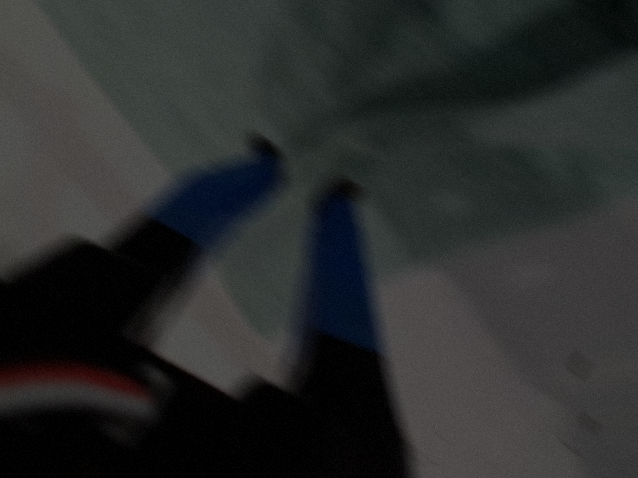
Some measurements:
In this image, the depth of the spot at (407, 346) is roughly 23.2 centimetres.
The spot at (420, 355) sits 23.2 centimetres from the camera.
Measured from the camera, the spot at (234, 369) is 32.7 centimetres away.
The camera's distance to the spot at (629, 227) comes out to 15.3 centimetres.
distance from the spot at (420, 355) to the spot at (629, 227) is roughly 10.9 centimetres
